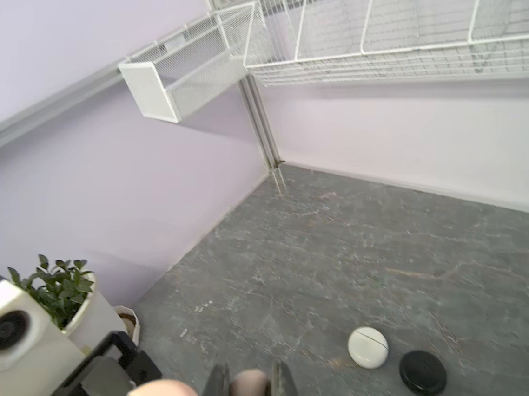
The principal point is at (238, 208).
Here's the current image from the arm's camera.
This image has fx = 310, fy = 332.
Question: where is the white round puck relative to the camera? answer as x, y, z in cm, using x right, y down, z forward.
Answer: (15.9, 17.7, 41.1)

